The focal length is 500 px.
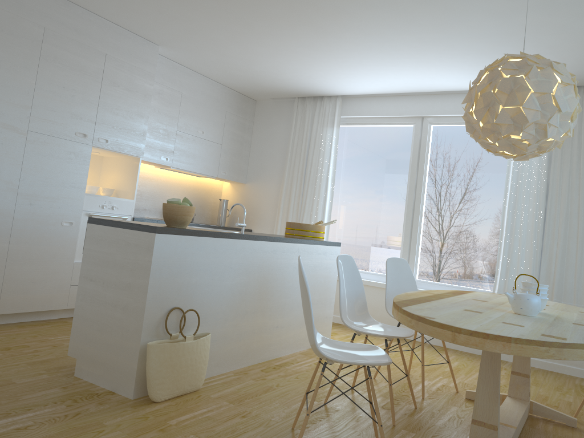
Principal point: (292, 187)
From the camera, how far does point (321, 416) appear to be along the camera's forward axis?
284 cm

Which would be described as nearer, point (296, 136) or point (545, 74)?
point (545, 74)

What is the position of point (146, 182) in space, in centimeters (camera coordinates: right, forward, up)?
(-169, 586, 6)

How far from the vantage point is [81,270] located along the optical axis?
3112 millimetres

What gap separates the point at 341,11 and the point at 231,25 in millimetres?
1053

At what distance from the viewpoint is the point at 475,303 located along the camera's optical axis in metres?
2.91

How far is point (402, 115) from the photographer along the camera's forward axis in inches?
229

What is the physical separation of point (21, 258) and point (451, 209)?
4.16 metres

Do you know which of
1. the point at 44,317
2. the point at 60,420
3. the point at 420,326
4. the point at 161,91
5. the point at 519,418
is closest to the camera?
the point at 420,326

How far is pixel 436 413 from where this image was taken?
3137 millimetres

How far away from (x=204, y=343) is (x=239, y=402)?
0.40 m

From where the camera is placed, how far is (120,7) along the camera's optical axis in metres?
4.27

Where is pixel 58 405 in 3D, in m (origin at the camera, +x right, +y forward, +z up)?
(-1.19, 2.56, -1.11)

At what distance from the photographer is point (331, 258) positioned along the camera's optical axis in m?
4.70

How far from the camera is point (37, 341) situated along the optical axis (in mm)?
3643

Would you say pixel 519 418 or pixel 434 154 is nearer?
pixel 519 418

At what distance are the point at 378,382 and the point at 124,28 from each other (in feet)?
12.5

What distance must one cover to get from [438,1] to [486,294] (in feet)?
6.86

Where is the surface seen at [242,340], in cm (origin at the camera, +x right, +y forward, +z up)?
(-35, 358, -109)

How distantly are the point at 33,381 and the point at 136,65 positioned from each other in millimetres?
3053

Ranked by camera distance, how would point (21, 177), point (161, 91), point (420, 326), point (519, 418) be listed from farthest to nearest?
point (161, 91) → point (21, 177) → point (519, 418) → point (420, 326)

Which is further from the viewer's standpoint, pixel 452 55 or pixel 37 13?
pixel 452 55

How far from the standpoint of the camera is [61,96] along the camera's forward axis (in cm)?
424
